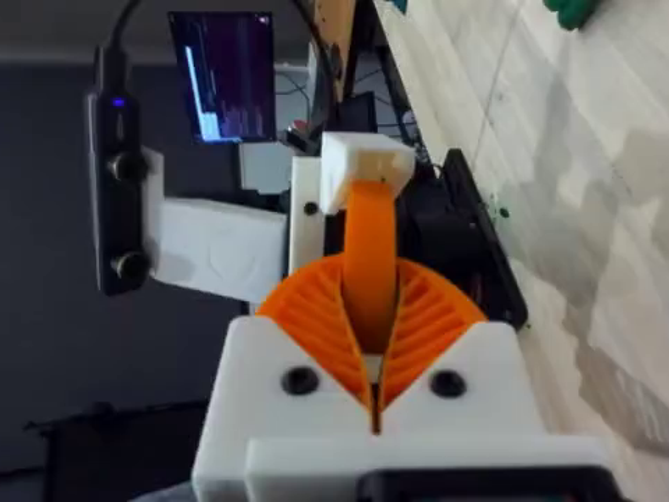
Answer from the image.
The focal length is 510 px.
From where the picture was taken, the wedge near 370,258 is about 181 mm away.
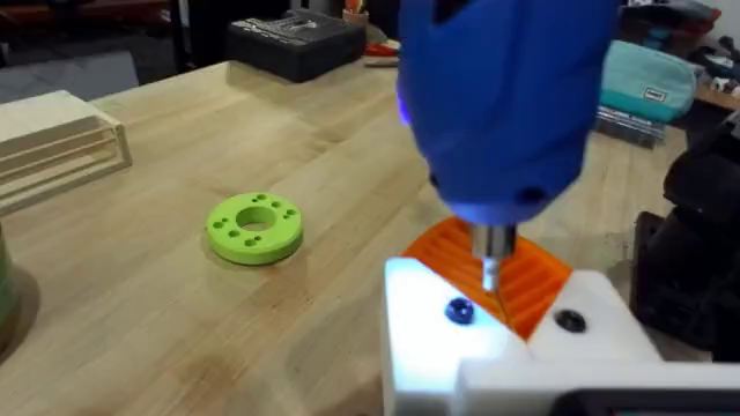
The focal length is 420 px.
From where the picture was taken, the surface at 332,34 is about 767 mm away.
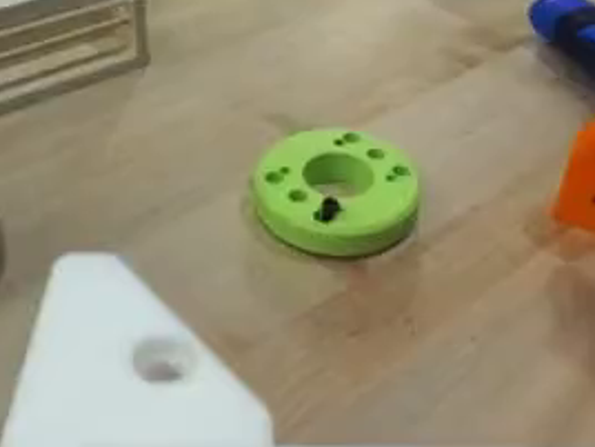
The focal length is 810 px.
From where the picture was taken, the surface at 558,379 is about 364 mm away.
